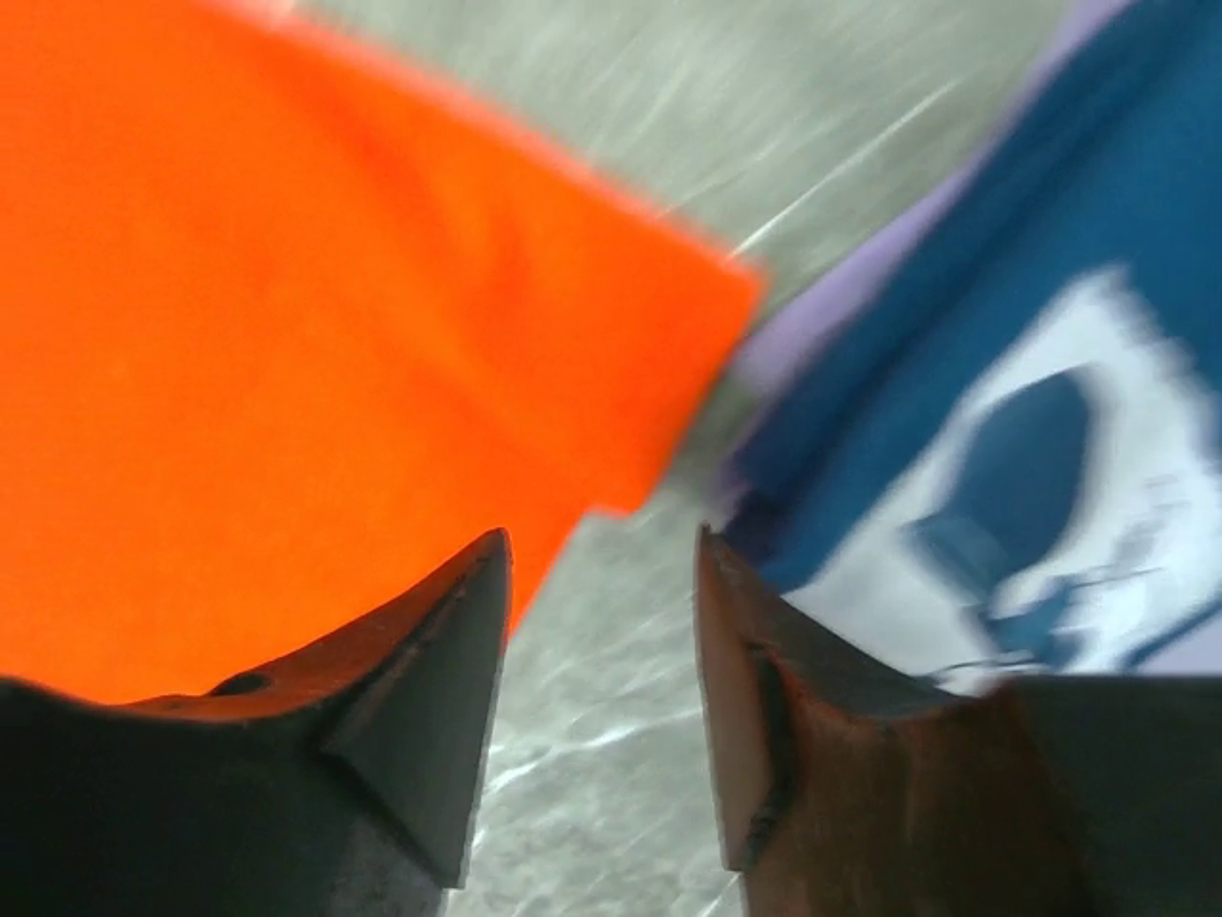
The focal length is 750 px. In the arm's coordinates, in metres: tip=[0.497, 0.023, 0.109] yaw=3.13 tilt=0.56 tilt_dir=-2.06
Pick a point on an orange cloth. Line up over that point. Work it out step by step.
Orange cloth: pixel (333, 333)
Spot straight below the gripper: (529, 405)
Offset right in the picture ≈ -0.053 m
Offset up in the picture ≈ 0.026 m
Picture right, in the arm's axes = (cos(yaw), sin(yaw)) = (cos(3.13), sin(3.13)) = (-1.000, 0.012)
Picture up, in the arm's axes = (-sin(yaw), cos(yaw)) = (-0.012, -1.000)
Move = offset right · picture right + offset up · picture up = -0.053 · (-1.000, 0.012) + 0.026 · (-0.012, -1.000) = (0.053, -0.027) m
New position = tip + move = (0.497, 0.023) + (0.053, -0.027) = (0.550, -0.004) m
Distance to move = √(0.053² + (-0.027)²) = 0.059 m
Lined up already (within 0.02 m)? 0.059 ≥ 0.02, so no
